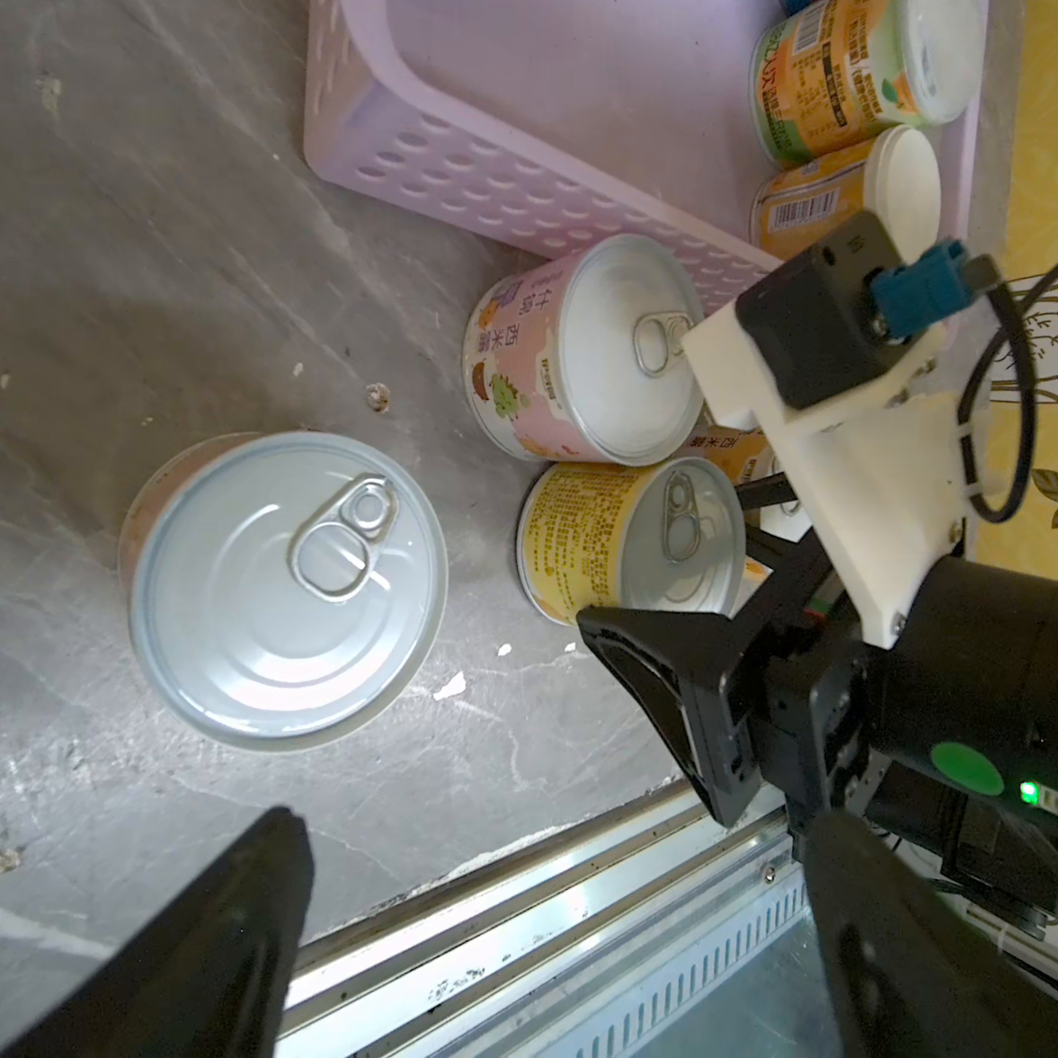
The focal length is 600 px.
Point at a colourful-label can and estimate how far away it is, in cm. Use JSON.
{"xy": [631, 535], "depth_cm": 21.9}
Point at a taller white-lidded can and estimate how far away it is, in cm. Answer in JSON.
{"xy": [577, 381], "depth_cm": 20.1}
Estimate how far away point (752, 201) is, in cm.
34.5
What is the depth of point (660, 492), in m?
0.226
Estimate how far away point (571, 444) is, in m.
0.214
